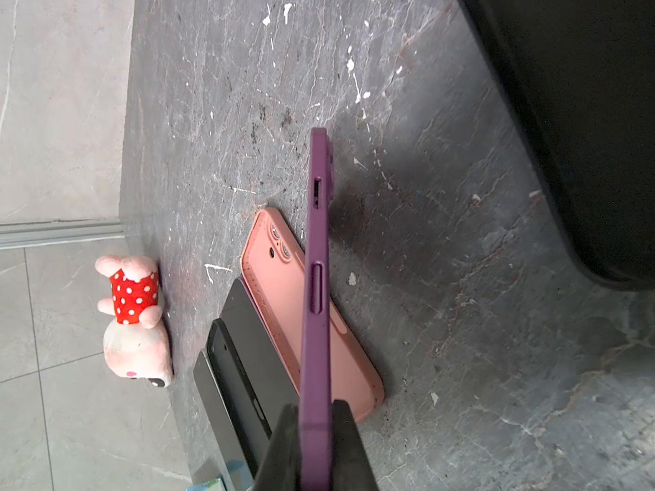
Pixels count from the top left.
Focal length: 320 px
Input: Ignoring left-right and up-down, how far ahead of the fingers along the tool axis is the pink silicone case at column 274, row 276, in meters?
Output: ~0.156 meters
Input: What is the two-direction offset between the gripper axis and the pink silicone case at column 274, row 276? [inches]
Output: Left by 1.3 inches and down by 1.9 inches
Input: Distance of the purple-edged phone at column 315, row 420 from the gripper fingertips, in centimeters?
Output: ~2.4 centimeters
